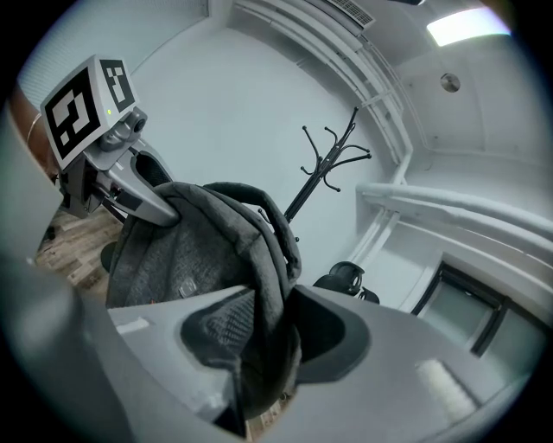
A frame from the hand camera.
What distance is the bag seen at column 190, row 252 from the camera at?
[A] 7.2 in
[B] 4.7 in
[B] 4.7 in
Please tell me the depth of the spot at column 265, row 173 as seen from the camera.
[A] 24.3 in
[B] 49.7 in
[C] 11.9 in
[B] 49.7 in
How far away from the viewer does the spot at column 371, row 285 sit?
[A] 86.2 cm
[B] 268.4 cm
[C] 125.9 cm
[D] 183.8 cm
[C] 125.9 cm
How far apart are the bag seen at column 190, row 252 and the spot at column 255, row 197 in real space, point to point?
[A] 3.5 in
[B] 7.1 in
[A] 3.5 in
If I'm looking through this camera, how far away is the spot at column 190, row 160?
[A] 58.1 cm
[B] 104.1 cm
[B] 104.1 cm
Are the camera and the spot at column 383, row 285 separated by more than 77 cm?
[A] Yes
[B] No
[A] Yes
